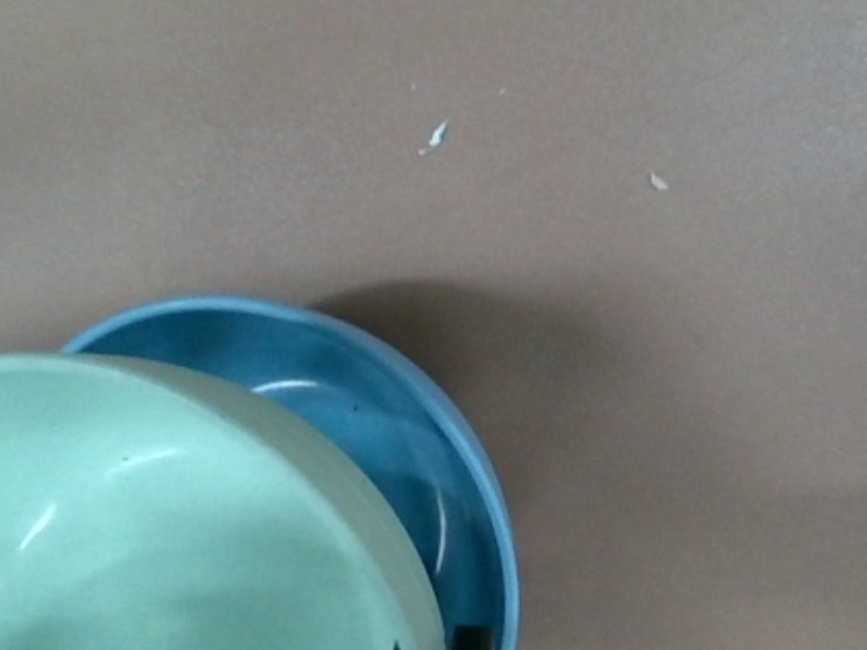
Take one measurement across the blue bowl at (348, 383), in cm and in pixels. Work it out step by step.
Real size ≈ 10.5 cm
Edge pixels: (167, 300), (516, 576)
Size in the image = √((516 - 167)² + (576 - 300)²) = 445 px
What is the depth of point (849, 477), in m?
0.207
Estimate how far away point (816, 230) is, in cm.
19.7
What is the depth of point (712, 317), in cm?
20.6
